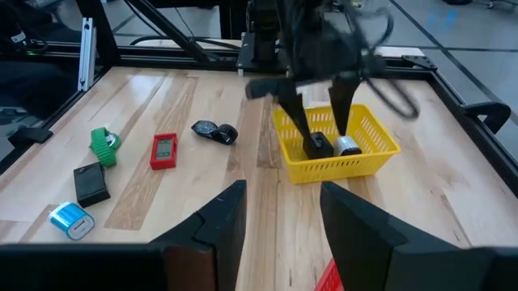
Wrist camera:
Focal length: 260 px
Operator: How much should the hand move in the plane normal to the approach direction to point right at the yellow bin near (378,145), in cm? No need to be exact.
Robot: 16 cm to the right, then 8 cm down.
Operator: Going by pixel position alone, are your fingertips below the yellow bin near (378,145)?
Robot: Yes.
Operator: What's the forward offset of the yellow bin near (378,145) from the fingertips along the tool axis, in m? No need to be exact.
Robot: About 0.26 m.
